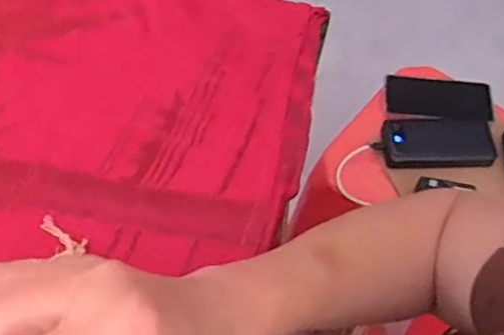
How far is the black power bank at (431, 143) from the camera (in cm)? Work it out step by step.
Opposite edges: (382, 143), (493, 143)
Actual size ≈ 16.0 cm
Apparent size = 493 - 382 = 111 px
Focal length ≈ 610 px
Depth = focal length × actual size / apparent size = 610 × 16.0 / 111 = 87.9 cm
